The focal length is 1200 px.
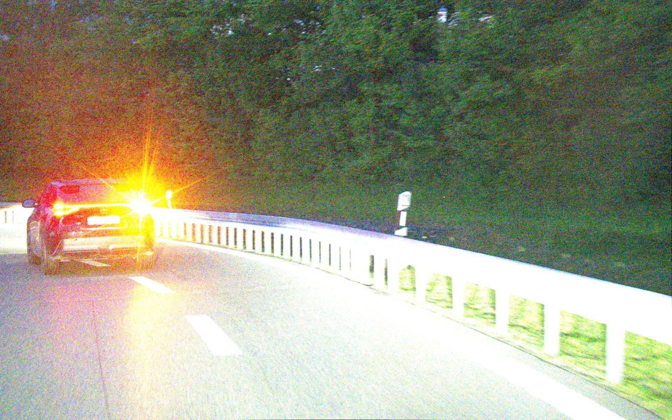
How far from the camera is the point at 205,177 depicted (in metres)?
37.6

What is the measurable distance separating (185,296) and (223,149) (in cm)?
2093

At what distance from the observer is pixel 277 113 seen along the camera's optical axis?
33843mm

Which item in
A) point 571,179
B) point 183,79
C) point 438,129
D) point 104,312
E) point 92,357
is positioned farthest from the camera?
point 183,79

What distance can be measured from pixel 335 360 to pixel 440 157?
15231mm

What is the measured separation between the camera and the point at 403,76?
27.9 m

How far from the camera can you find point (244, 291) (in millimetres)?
16482

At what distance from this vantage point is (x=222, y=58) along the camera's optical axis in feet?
121

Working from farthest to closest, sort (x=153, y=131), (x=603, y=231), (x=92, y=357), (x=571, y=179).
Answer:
(x=153, y=131) → (x=571, y=179) → (x=603, y=231) → (x=92, y=357)

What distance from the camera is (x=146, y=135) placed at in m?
41.5

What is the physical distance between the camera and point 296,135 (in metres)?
33.1

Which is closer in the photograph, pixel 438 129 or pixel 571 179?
pixel 571 179

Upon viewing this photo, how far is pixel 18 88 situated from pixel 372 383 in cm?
4301

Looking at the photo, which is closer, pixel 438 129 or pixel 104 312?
pixel 104 312

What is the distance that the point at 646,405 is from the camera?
8.13m

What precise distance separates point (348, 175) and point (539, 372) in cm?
2035

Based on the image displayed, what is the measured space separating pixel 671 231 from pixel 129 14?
30.6 metres

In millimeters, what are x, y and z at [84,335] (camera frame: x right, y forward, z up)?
(-2559, 12333, -1329)

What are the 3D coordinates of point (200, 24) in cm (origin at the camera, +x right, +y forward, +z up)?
(-384, 3439, 516)

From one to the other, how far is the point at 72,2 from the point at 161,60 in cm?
1050

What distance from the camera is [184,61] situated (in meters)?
38.9

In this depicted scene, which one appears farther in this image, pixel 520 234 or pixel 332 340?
pixel 520 234

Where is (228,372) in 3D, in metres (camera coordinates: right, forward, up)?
(-0.86, 9.77, -1.35)
